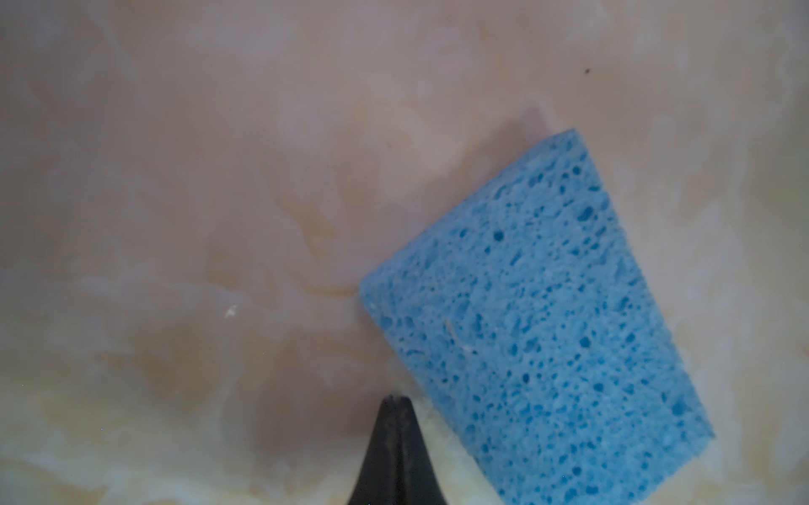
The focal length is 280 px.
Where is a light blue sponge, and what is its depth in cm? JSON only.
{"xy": [512, 307], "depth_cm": 8.4}
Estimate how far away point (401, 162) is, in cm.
8.6
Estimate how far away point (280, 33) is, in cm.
7.6
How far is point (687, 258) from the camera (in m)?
0.104
